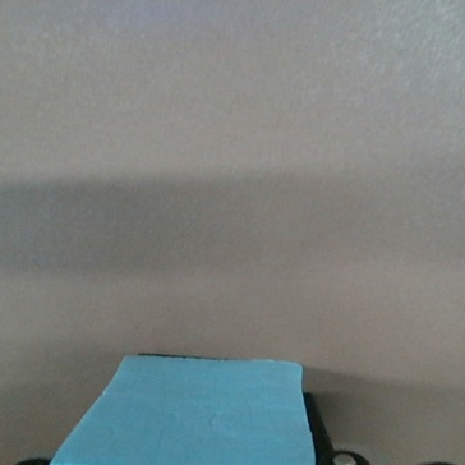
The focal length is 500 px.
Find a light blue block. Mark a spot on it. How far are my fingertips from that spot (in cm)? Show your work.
Where the fingertips would meet: at (206, 414), depth ≈ 16.4 cm
Light blue block: at (192, 449), depth ≈ 11.2 cm
Ahead = object depth - fingertip depth = 11.2 - 16.4 = -5.2 cm
Right of the fingertips ≈ 0.0 cm
Down from the fingertips ≈ -1.1 cm
Distance = sqrt(ahead^2 + right^2 + down^2) = sqrt((-5.2)^2 + 0.0^2 + (-1.1)^2) = 5.3 cm
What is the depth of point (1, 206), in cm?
15.8
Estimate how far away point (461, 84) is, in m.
0.131
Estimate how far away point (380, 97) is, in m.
0.135
